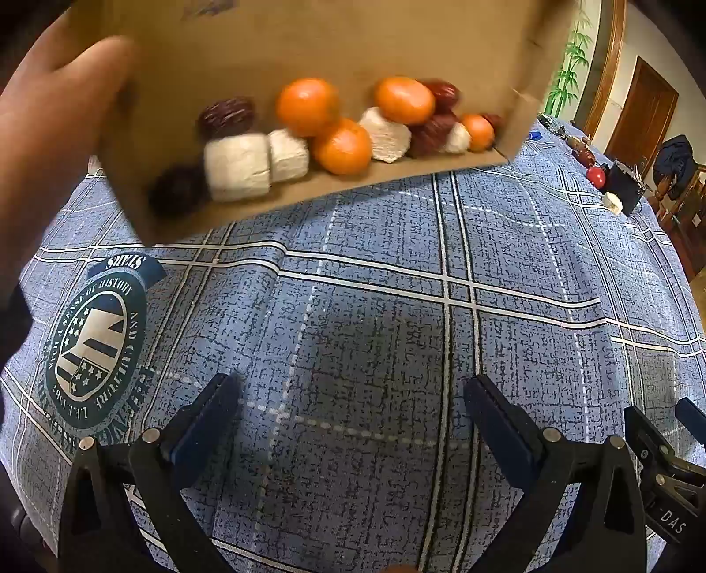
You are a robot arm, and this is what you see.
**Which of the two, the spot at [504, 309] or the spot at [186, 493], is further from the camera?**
spot at [504, 309]

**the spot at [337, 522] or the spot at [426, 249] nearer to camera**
spot at [337, 522]

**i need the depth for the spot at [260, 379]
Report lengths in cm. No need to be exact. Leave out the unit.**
11

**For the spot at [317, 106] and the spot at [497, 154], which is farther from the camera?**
spot at [497, 154]

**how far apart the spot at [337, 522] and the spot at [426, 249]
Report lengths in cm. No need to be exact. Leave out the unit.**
15

